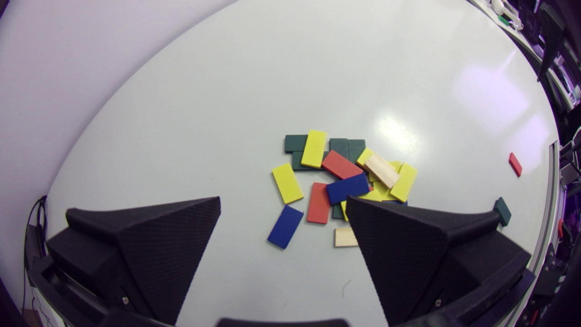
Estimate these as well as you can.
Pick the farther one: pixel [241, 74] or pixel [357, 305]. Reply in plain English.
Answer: In this photo, of pixel [241, 74] and pixel [357, 305], the more distant one is pixel [241, 74].
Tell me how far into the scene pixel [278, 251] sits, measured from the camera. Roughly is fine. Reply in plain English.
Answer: The camera is separated from pixel [278, 251] by 0.19m.
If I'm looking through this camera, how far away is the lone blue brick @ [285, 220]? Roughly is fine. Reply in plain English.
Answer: The estimated depth of the lone blue brick @ [285, 220] from the camera is 0.20m.
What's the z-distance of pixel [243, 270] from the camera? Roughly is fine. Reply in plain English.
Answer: Seen from the camera, pixel [243, 270] lies at a depth of 0.19m.
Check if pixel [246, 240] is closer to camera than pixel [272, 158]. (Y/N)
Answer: Y.
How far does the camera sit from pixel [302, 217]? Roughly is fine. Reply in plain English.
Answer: The distance from the camera to pixel [302, 217] comes out to 0.20m.
